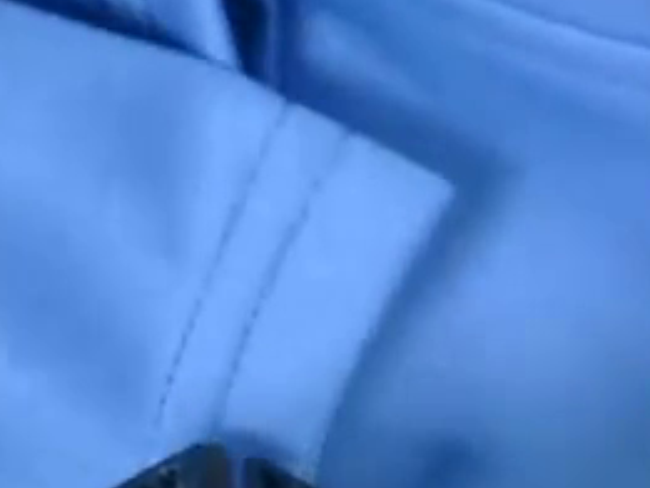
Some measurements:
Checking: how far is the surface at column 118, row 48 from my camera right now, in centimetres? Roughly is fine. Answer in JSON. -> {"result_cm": 11}
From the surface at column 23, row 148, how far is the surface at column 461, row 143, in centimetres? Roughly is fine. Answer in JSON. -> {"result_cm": 5}
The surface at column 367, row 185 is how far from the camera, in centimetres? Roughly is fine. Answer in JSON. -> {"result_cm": 12}
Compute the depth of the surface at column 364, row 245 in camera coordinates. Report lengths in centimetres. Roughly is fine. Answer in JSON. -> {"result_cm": 12}
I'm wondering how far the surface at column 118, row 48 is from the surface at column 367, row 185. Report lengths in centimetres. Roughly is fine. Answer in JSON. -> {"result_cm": 3}
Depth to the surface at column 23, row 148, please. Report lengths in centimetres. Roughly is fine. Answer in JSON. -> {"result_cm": 12}
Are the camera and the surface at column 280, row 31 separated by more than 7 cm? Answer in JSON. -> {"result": true}
